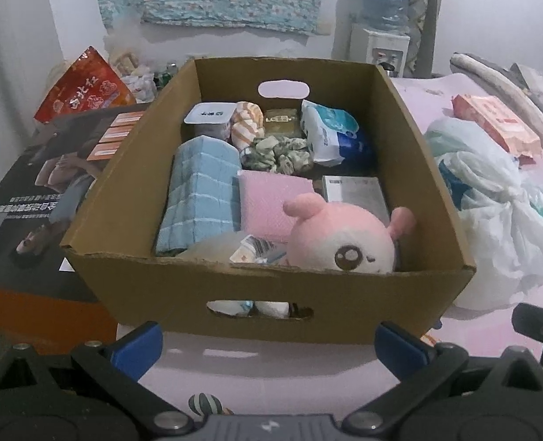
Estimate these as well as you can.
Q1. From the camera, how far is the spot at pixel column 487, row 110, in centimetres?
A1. 50.6 centimetres

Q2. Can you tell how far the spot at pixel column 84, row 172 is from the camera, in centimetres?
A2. 52.6 centimetres

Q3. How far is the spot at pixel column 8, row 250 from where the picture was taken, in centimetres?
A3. 39.7 centimetres

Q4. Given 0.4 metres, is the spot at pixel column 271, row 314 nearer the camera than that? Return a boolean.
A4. true

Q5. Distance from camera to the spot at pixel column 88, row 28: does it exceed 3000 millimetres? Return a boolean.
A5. false

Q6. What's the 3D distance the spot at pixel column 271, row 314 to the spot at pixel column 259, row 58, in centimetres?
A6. 38.0 centimetres

